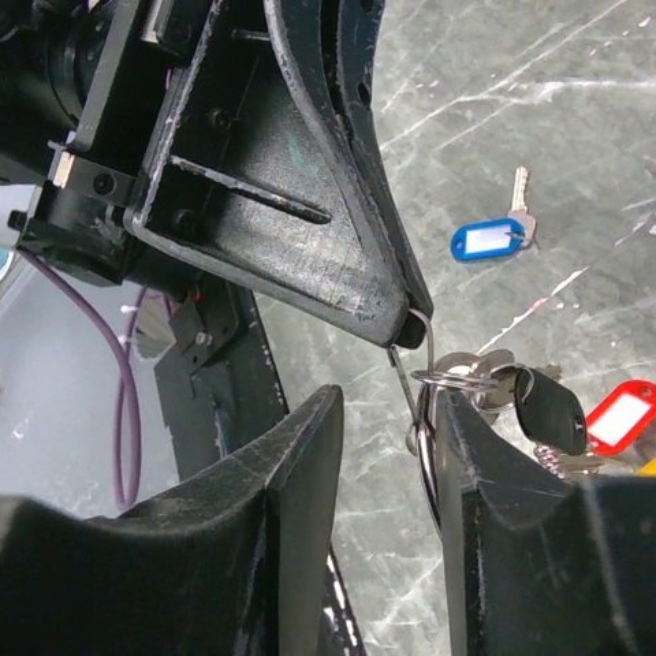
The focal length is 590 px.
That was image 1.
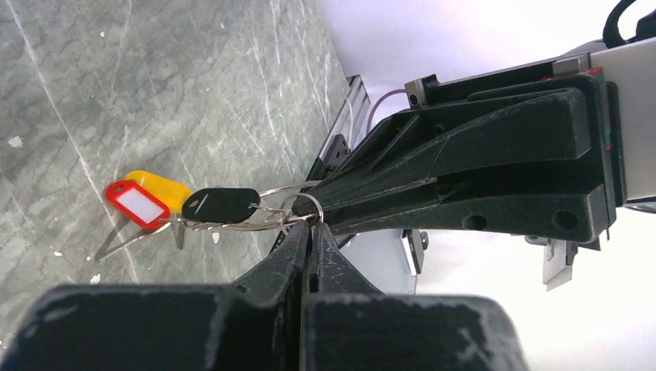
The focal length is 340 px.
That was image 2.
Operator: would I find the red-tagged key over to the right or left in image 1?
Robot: right
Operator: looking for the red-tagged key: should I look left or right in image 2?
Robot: left
